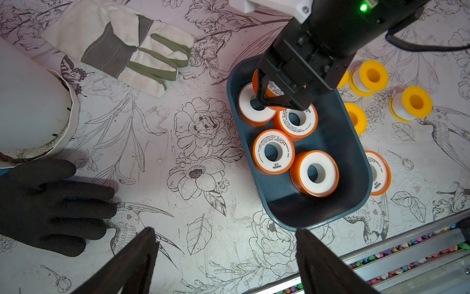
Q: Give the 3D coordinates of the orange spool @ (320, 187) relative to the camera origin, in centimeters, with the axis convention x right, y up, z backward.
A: (15.0, -6.5, -26.5)
